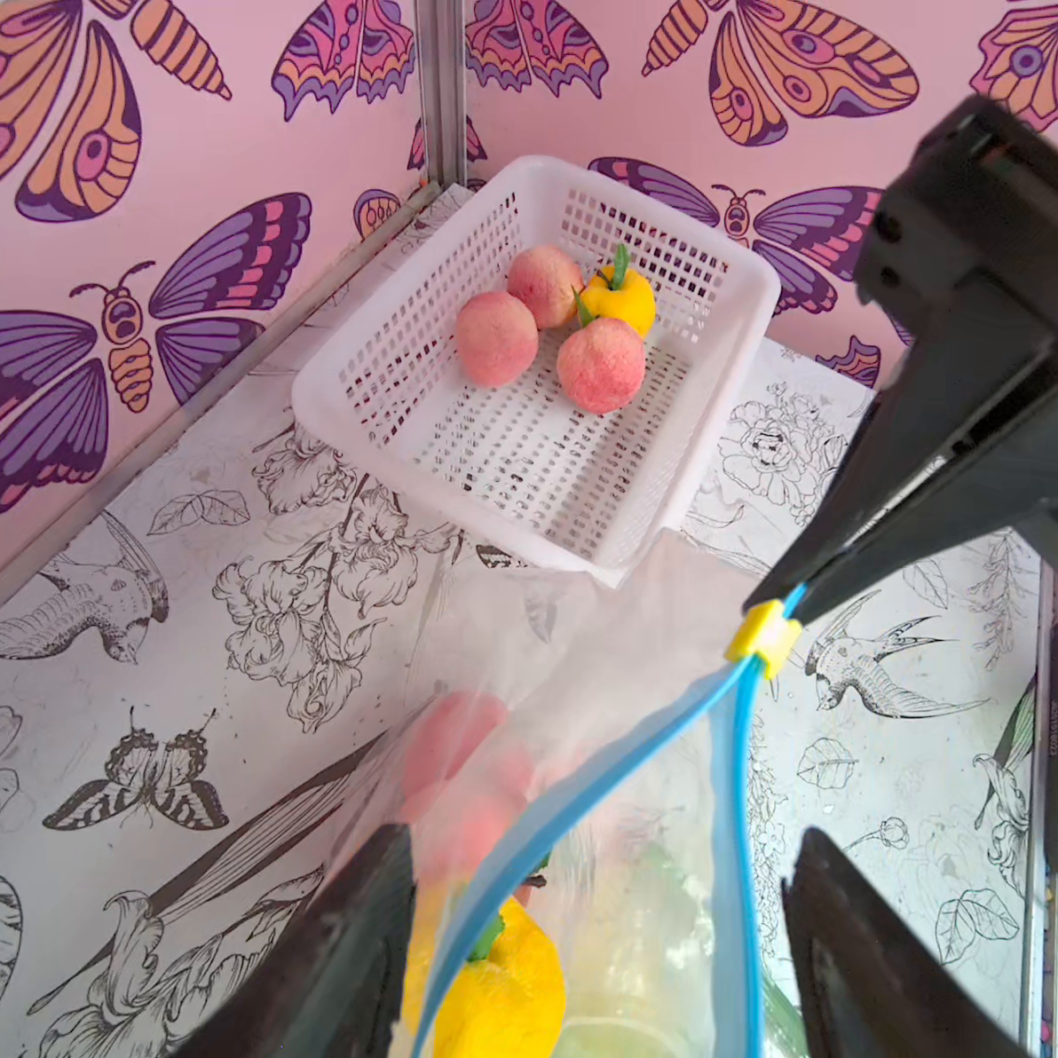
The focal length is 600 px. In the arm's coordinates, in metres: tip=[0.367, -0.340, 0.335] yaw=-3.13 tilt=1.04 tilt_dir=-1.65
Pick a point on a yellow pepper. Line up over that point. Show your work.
Yellow pepper: pixel (505, 986)
Going straight down, the gripper lands at: (524, 907)
Error right in the image ≈ -0.012 m
Error up in the image ≈ -0.024 m
Image right, in the arm's axes = (cos(yaw), sin(yaw)) = (cos(-3.13), sin(-3.13)) = (-1.000, -0.012)
Image up, in the arm's axes = (-sin(yaw), cos(yaw)) = (0.012, -1.000)
Move = error right · image right + error up · image up = -0.012 · (-1.000, -0.012) + (-0.024) · (0.012, -1.000) = (0.012, 0.024) m
Goal = tip + move = (0.367, -0.340) + (0.012, 0.024) = (0.379, -0.316) m
Distance to move = √(0.012² + 0.024²) = 0.027 m
Lined up before the move (within 0.02 m)? 0.027 ≥ 0.02, so no
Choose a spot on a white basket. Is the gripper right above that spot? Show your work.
White basket: pixel (407, 304)
Going straight down, the gripper lands at: (524, 907)
Error right in the image ≈ -0.117 m
Error up in the image ≈ 0.365 m
Image right, in the arm's axes = (cos(yaw), sin(yaw)) = (cos(-3.13), sin(-3.13)) = (-1.000, -0.012)
Image up, in the arm's axes = (-sin(yaw), cos(yaw)) = (0.012, -1.000)
Move = error right · image right + error up · image up = -0.117 · (-1.000, -0.012) + 0.365 · (0.012, -1.000) = (0.121, -0.364) m
Goal = tip + move = (0.367, -0.340) + (0.121, -0.364) = (0.488, -0.704) m
Distance to move = √(0.121² + (-0.364)²) = 0.384 m
Lined up (within 0.02 m)? 0.384 ≥ 0.02, so no
